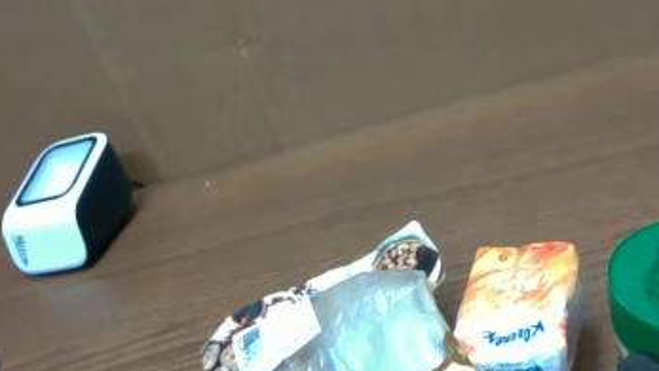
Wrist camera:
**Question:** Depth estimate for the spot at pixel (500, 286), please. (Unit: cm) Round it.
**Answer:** 29 cm or so.

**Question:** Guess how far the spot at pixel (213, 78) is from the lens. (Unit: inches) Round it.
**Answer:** I'd estimate 24 in.

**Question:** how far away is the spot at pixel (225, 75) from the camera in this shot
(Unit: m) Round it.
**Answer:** I'd say 0.62 m.

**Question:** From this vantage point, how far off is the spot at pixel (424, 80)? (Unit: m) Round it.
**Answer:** Looks like 0.60 m.

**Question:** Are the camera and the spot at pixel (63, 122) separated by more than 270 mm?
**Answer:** yep

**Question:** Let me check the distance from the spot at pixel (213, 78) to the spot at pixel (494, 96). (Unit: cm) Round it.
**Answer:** About 28 cm.

